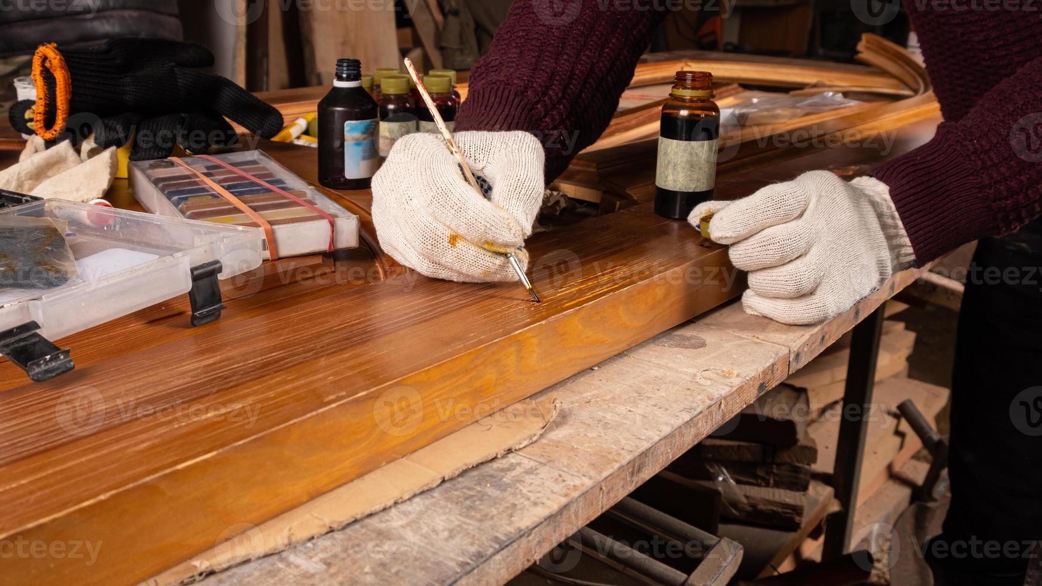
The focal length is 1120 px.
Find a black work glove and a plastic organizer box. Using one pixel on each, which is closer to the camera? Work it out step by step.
Black work glove: pixel (153, 99), depth ≈ 99.4 cm
Plastic organizer box: pixel (258, 197), depth ≈ 85.8 cm
Comparison: 85.8 < 99.4
Closer to the camera: plastic organizer box
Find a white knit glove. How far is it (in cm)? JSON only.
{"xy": [811, 244], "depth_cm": 80.0}
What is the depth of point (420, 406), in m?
0.679
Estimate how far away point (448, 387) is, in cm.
69.2
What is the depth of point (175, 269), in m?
0.704
